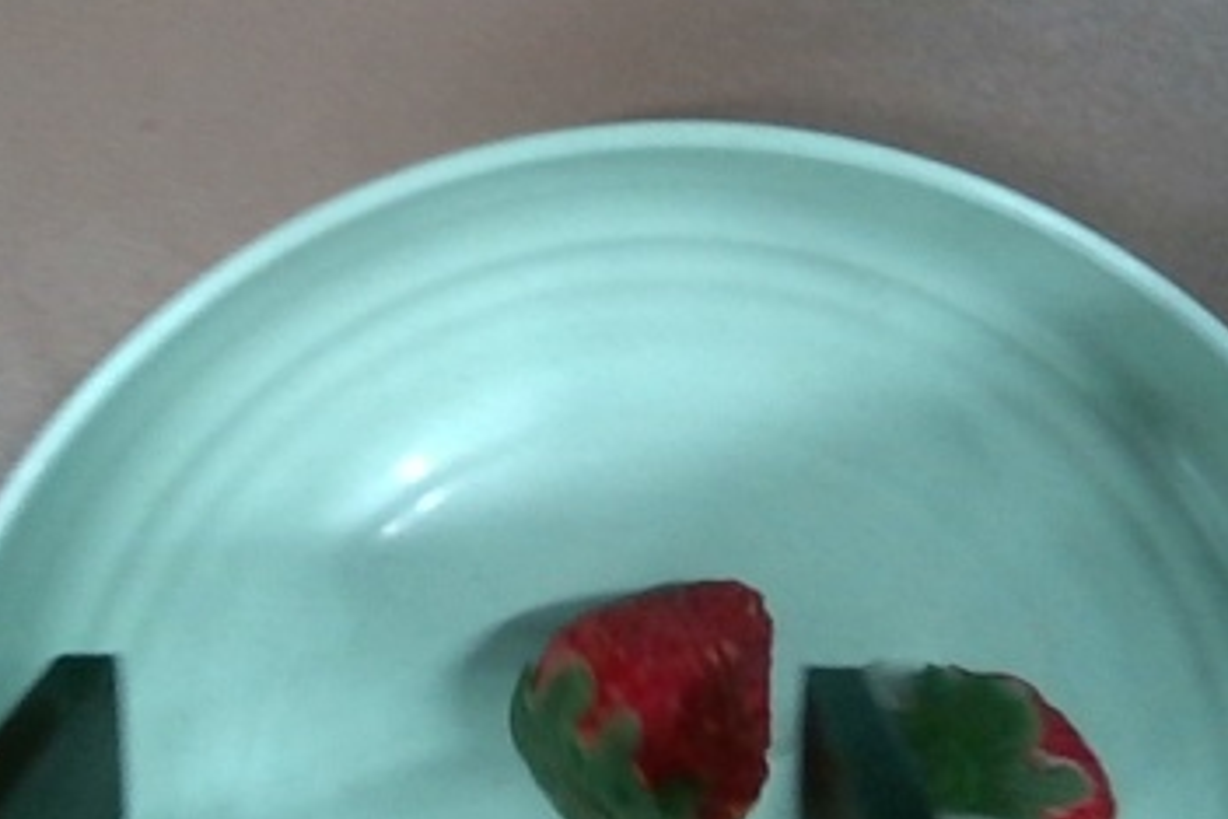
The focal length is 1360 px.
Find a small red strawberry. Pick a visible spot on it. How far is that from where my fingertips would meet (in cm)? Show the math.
Where the fingertips would meet: pixel (461, 759), depth ≈ 16.4 cm
Small red strawberry: pixel (641, 712), depth ≈ 16.0 cm
Forward = object depth − fingertip depth = 16.0 − 16.4 = -0.4 cm
Right of the fingertips ≈ 2.2 cm
Down from the fingertips ≈ -0.7 cm
Total distance = √(forward² + right² + down²) = √((-0.4)² + 2.2² + (-0.7)²) = 2.3 cm
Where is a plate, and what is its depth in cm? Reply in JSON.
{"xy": [540, 372], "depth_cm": 18.4}
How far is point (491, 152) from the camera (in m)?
0.162
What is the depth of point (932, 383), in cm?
18.0
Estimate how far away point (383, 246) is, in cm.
17.1
